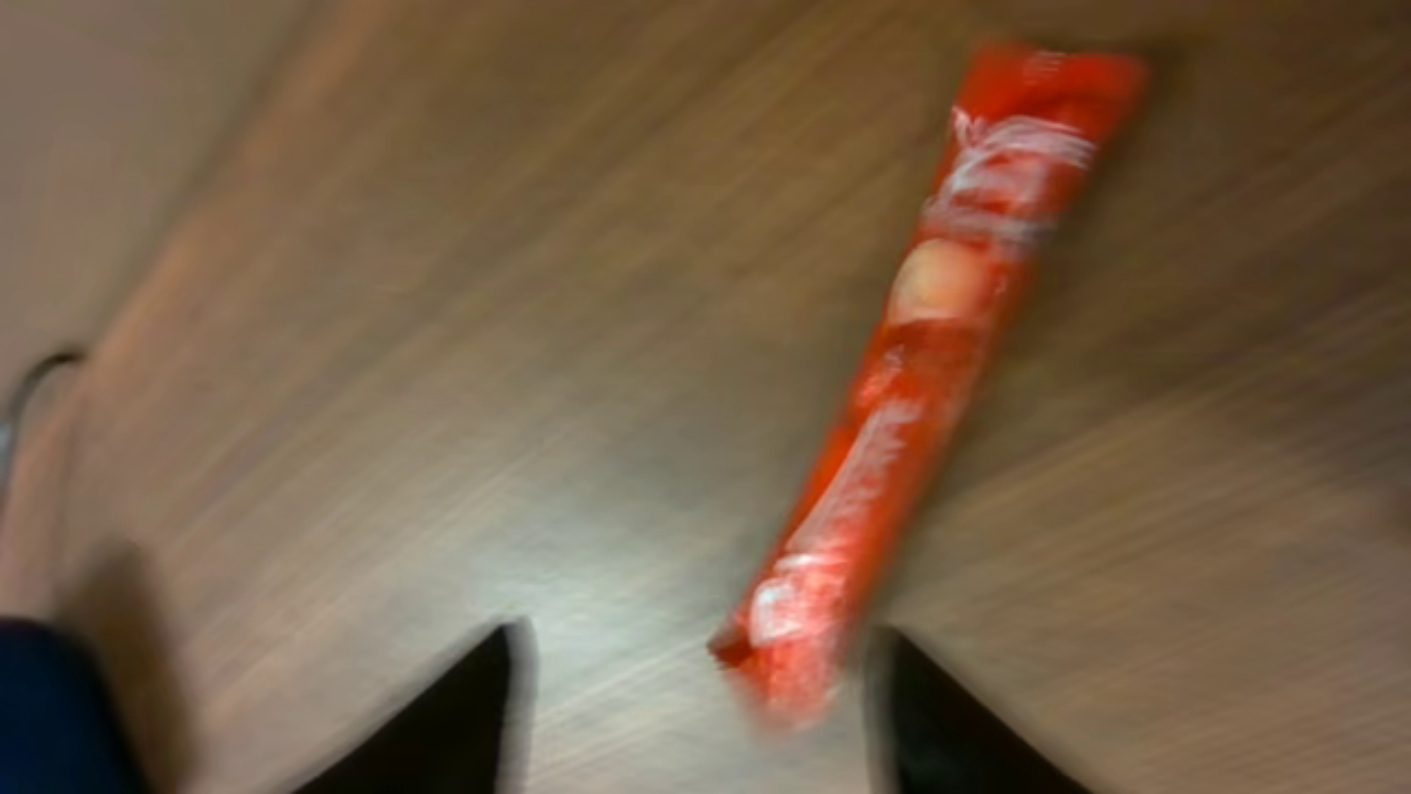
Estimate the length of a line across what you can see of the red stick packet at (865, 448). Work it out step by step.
True span ≈ 16.3 cm
Edge pixels: (744, 684), (1070, 53)
Apparent span = √((1070 − 744)² + (684 − 53)²) = 710 px
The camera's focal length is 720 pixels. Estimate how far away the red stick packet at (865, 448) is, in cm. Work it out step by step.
Distance = focal length × true span ÷ apparent span = 720 × 16.3 ÷ 710 = 16.5 cm
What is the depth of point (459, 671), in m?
0.08
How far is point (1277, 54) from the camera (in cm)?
14.1
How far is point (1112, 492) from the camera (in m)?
0.16
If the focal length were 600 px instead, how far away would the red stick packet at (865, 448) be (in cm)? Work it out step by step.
Distance = focal length × true span ÷ apparent span = 600 × 16.3 ÷ 710 = 13.8 cm
